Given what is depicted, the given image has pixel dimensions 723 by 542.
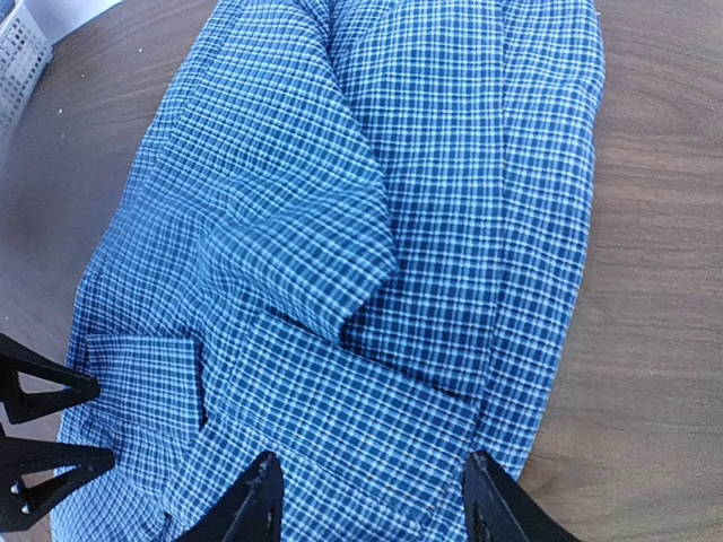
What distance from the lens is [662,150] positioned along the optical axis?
150 millimetres

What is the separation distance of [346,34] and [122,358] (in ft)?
0.76

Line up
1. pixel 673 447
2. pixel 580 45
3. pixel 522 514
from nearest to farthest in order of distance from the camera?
pixel 522 514 → pixel 673 447 → pixel 580 45

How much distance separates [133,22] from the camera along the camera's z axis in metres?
0.31

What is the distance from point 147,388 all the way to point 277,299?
102 mm

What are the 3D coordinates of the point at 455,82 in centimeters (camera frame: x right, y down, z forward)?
(4.3, -9.1, 16.9)

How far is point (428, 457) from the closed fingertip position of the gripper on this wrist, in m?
0.06

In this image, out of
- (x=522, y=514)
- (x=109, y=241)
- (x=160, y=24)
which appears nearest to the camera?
(x=522, y=514)

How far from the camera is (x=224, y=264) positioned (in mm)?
163

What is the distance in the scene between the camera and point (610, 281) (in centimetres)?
14.8

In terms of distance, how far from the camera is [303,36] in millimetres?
173

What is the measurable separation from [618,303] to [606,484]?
0.08m

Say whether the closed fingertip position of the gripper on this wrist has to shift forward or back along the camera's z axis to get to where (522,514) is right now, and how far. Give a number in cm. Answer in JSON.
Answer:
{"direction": "back", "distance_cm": 3.2}

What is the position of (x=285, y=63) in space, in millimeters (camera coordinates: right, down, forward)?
(-43, -108, 179)

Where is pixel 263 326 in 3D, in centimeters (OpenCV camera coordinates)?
(-4.5, 2.5, 16.3)

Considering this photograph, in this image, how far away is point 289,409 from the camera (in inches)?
6.13

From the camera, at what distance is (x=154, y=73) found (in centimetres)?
26.6

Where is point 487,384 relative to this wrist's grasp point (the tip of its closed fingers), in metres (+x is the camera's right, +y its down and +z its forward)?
(0.047, -0.007, 0.054)

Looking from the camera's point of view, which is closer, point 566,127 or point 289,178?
point 566,127

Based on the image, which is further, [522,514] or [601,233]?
[601,233]

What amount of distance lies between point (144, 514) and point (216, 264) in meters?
0.16

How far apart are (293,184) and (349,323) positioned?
0.228ft

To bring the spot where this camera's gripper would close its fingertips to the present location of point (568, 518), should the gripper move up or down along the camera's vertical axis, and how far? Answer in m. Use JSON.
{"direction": "down", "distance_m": 0.057}

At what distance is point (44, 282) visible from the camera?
255mm

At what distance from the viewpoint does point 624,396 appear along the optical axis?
136 millimetres

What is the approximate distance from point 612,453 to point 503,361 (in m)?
0.07
